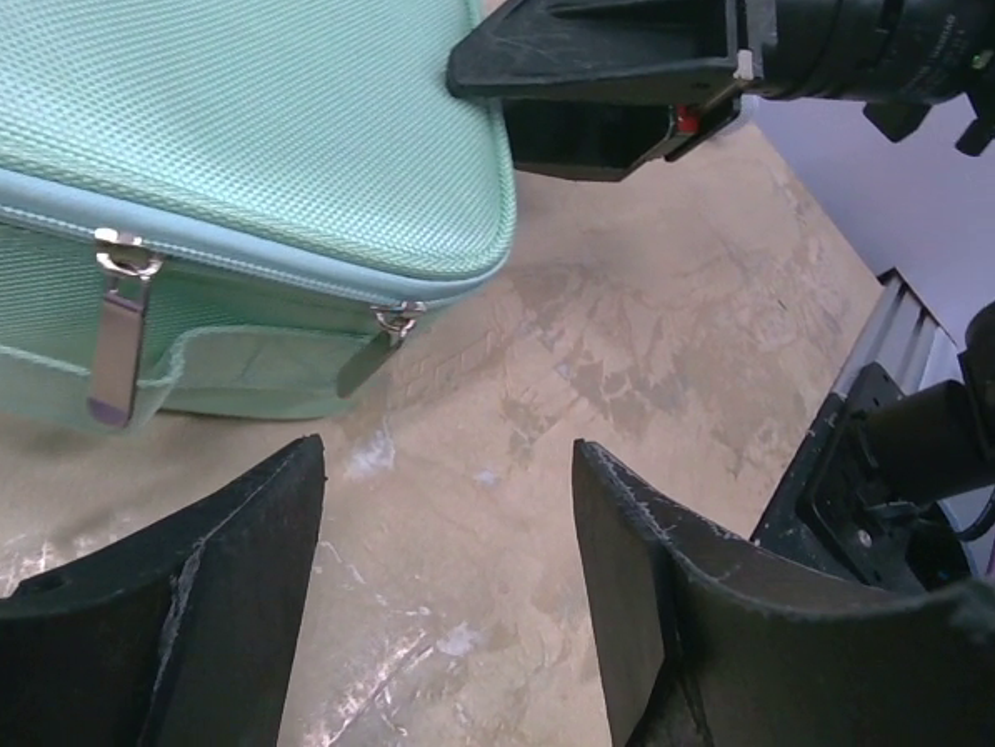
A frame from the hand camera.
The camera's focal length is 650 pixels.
Operator: Please say if the green fabric at pixel [254, 89] is on the left or right of the tool.
Robot: left
Operator: Given the gripper's current pointing direction, how far ahead of the fingertips is the green fabric at pixel [254, 89]? Answer in centimeters.
Robot: 6.0
